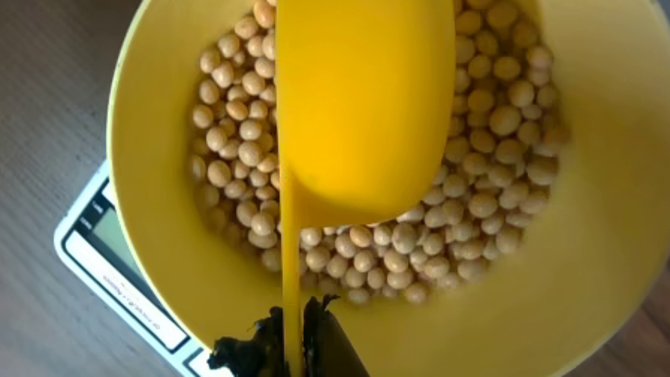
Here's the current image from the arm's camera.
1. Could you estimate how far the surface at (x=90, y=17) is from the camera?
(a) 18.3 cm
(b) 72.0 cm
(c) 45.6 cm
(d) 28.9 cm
a
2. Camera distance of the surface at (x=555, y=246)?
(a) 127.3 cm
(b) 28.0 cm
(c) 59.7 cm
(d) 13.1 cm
d
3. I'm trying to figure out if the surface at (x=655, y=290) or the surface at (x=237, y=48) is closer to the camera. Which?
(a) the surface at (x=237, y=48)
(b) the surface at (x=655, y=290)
a
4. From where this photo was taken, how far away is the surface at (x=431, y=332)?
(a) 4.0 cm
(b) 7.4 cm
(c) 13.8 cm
c
